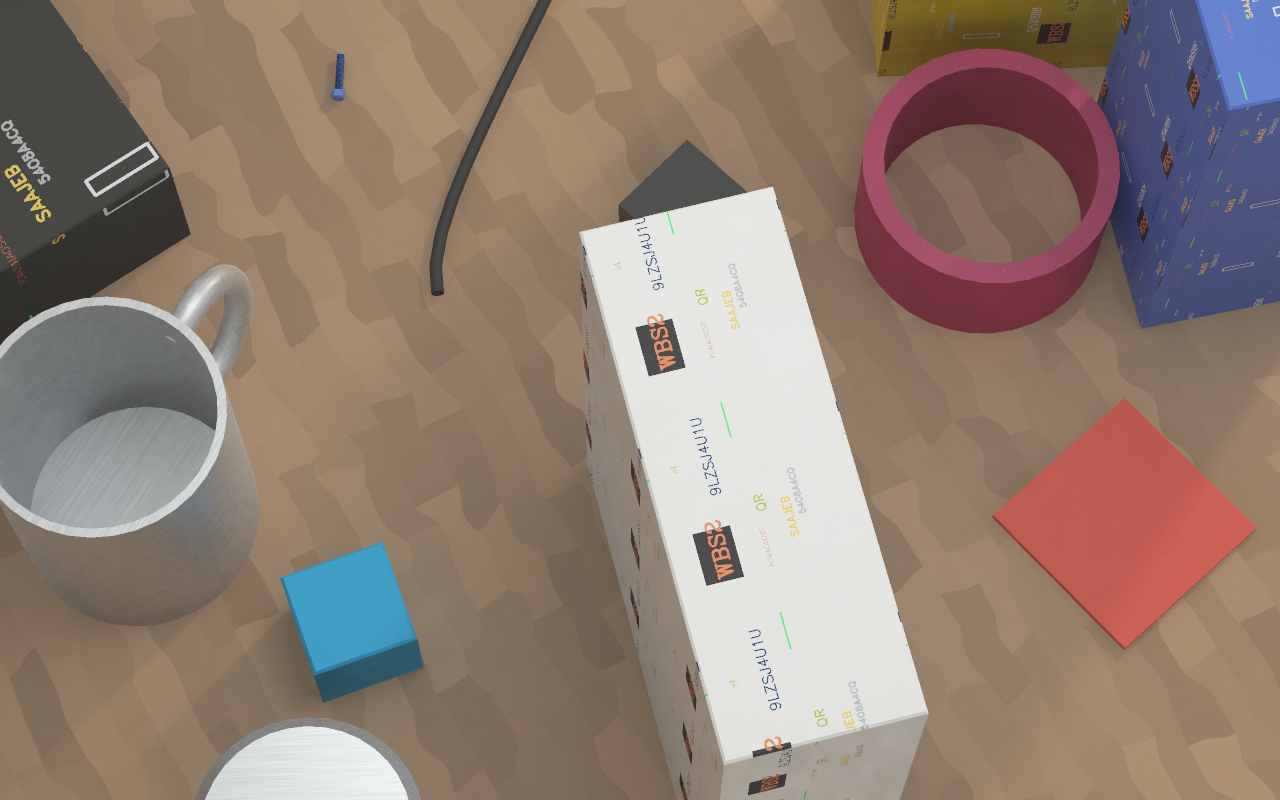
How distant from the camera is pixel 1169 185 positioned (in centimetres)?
110.6

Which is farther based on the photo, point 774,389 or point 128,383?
point 128,383

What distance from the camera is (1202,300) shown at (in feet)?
3.852

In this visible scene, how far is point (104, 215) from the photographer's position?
1144mm

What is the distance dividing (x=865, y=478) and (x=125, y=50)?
321 millimetres

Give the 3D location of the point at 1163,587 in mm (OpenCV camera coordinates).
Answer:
(184, 66, 1153)

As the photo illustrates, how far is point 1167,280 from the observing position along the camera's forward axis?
114.7 cm

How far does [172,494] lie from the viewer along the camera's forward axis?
116.2 cm

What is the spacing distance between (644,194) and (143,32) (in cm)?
20.8

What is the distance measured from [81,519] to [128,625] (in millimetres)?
42

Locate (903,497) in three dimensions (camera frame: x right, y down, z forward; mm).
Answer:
(94, 35, 1167)

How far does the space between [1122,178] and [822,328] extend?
12.0 centimetres

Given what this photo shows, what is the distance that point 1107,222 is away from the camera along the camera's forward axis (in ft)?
3.799

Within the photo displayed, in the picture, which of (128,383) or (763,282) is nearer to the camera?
(763,282)

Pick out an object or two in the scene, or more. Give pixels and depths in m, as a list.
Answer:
- box (739, 514): 0.942 m
- mug (129, 451): 1.168 m

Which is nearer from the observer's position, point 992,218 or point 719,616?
point 719,616

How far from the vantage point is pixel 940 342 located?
1188 mm

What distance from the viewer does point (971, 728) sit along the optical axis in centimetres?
113.8
